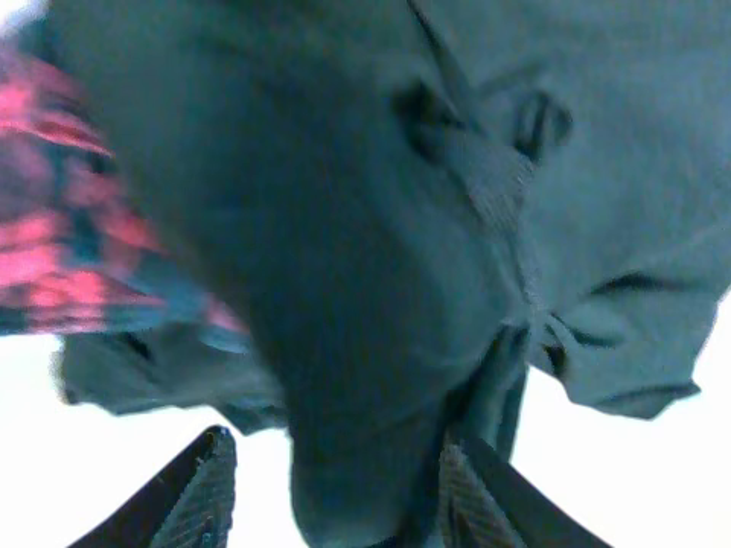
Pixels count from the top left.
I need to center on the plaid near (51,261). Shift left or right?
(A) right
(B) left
B
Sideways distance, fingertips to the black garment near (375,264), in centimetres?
right 1.6 centimetres
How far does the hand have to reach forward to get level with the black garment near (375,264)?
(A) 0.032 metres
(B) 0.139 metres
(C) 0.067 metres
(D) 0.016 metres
C
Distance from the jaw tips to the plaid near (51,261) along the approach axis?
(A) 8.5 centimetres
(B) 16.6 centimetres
A
